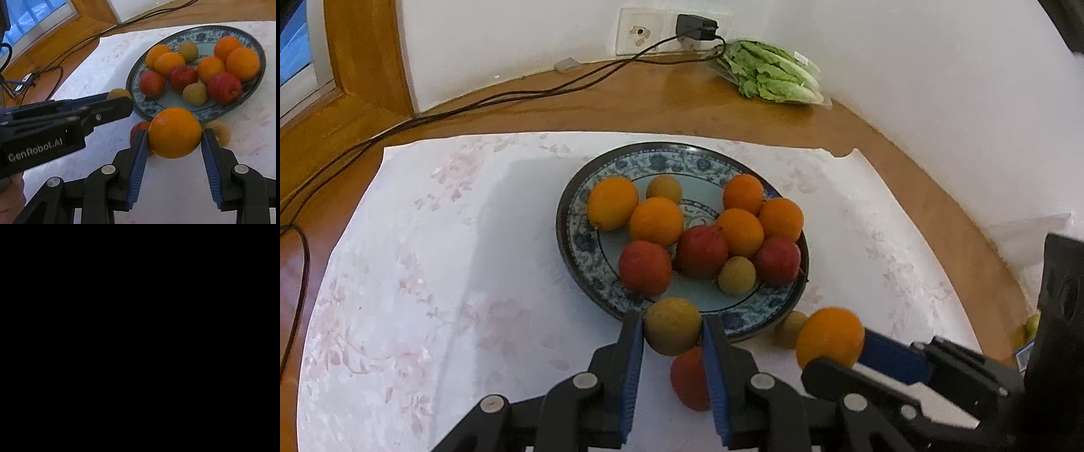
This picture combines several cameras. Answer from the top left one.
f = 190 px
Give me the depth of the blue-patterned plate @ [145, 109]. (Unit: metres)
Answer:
0.213 metres
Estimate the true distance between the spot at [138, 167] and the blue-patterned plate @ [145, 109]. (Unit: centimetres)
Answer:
12.5 centimetres
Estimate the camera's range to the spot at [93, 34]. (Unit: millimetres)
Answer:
537 millimetres
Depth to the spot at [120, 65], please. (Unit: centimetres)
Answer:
32.6 centimetres
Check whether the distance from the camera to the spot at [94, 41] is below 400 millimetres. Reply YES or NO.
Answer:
NO
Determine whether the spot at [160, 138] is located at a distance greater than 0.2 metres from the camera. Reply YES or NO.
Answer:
NO
